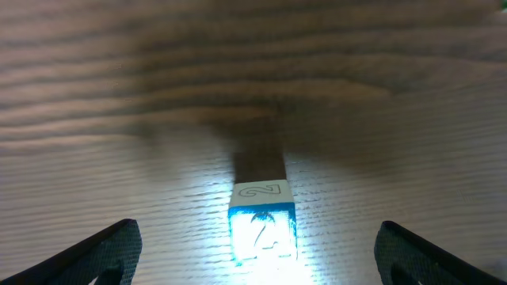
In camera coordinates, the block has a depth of 11.1cm.
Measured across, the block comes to 2.9cm.
